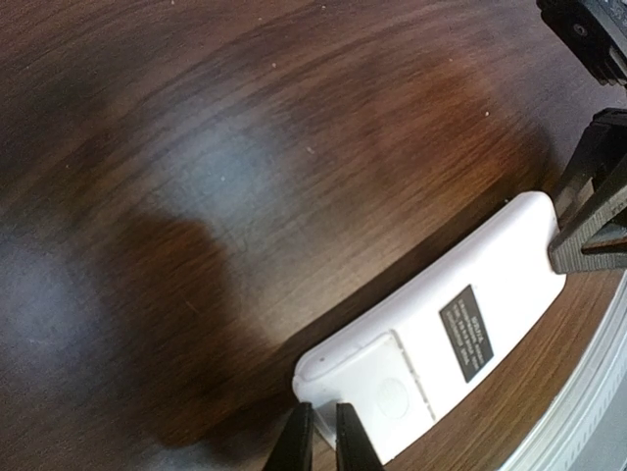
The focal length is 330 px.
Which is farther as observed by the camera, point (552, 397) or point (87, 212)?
point (552, 397)

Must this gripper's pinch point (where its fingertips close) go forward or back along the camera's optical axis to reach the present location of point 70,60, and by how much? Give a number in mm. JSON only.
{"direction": "back", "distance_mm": 20}

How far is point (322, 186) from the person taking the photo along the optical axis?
10.6 centimetres

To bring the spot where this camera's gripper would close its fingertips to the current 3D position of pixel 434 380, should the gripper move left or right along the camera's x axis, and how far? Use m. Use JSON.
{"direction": "right", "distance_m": 0.038}

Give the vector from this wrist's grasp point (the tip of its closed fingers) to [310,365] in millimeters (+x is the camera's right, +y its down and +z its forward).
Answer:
(-5, -17, 2)

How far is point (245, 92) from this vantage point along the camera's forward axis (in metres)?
0.095

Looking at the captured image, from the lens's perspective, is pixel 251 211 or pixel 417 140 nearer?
pixel 251 211

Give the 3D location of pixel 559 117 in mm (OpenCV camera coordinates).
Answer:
(152, -81, 162)

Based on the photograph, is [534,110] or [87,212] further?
[534,110]

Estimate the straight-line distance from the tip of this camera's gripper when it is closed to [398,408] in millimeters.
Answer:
26

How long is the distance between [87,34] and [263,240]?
9.3cm

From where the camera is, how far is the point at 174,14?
0.084 m

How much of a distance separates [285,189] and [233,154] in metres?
0.020

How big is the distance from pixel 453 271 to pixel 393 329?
0.098 feet

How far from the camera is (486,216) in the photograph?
13.5 centimetres

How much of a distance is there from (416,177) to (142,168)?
0.312 feet

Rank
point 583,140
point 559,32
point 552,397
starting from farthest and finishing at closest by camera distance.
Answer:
point 552,397 → point 583,140 → point 559,32

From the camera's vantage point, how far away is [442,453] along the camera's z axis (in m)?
0.136

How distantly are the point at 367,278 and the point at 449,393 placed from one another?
54mm

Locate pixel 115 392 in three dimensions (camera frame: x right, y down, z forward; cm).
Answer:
(-6.6, 4.7, 8.4)

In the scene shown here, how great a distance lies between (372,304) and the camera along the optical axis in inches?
4.53

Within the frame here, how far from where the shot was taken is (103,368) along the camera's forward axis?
0.271 ft

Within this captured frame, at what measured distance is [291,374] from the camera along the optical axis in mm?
105

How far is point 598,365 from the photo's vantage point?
20.5 centimetres

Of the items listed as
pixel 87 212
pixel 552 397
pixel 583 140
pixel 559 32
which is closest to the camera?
pixel 87 212

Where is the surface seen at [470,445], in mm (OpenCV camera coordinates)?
(81, 108, 144)

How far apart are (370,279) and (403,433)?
58 millimetres
